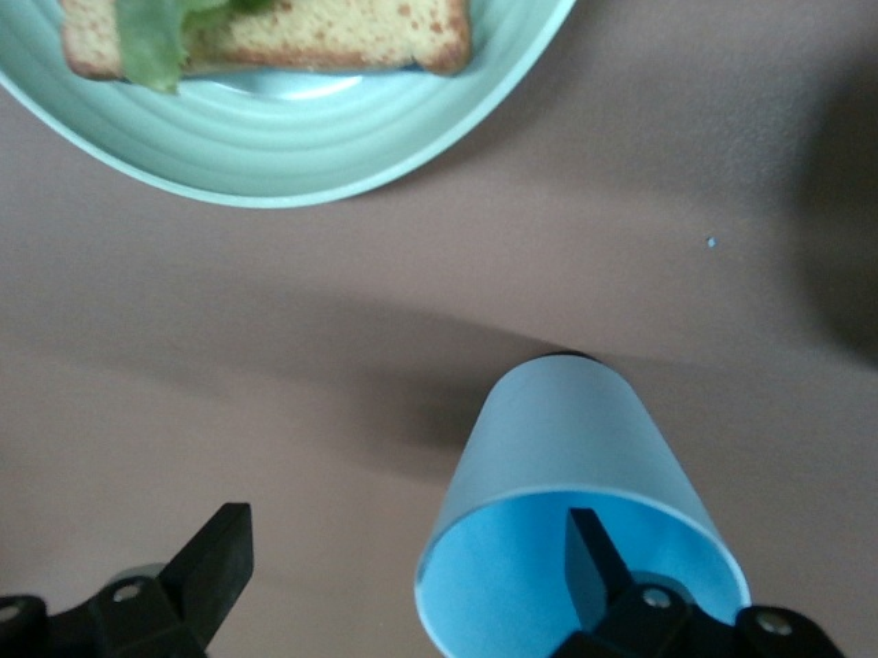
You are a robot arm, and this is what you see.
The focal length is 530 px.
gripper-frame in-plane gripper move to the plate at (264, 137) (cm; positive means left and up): [+4, +12]
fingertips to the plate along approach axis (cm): 1
